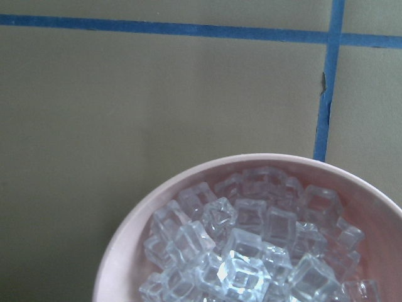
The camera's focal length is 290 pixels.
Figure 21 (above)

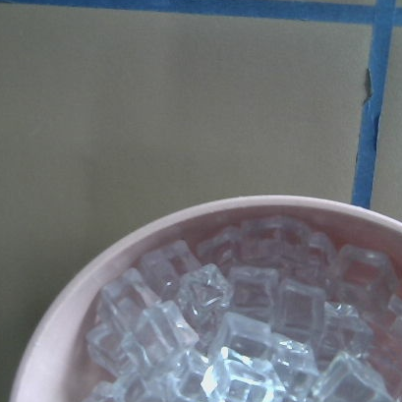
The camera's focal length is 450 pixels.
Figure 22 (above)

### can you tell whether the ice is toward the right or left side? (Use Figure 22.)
Right.

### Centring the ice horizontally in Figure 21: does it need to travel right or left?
Left.

